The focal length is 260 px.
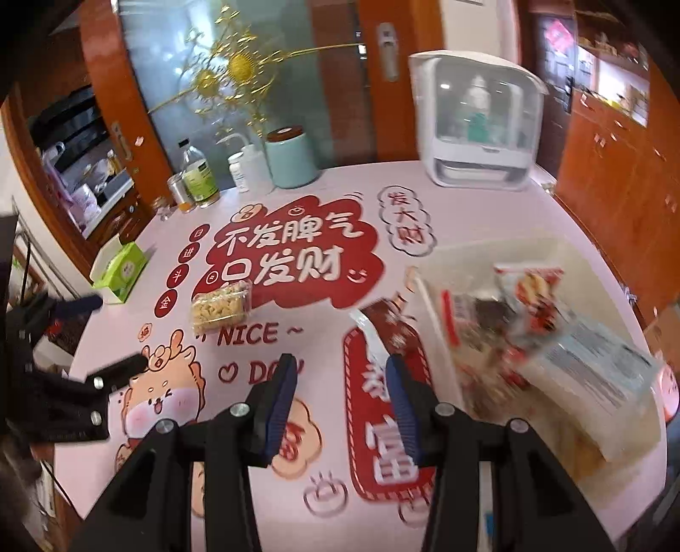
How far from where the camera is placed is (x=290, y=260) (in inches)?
16.08

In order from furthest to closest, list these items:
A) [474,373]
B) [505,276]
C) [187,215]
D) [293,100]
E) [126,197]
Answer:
1. [126,197]
2. [187,215]
3. [293,100]
4. [505,276]
5. [474,373]

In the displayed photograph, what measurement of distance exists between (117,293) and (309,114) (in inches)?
24.31

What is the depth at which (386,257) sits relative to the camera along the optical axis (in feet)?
1.259

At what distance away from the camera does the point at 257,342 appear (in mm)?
321

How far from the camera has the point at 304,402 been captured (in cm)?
26.4

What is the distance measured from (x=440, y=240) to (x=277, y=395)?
375 millimetres

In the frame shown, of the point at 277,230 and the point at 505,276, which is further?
the point at 277,230

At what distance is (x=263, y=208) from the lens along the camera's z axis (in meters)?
0.534

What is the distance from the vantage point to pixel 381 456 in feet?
0.709

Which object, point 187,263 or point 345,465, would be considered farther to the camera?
point 187,263

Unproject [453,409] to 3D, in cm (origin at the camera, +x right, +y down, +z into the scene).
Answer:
(3.8, 4.0, 7.5)

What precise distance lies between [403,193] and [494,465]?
0.510 meters

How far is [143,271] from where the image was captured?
18.67 inches

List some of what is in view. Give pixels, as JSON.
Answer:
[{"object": "clear snack box", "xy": [221, 306]}]

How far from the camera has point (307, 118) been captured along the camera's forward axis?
55.4 centimetres

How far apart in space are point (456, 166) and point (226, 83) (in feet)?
1.895

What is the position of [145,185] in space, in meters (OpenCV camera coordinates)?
(-0.637, -0.349, 0.618)
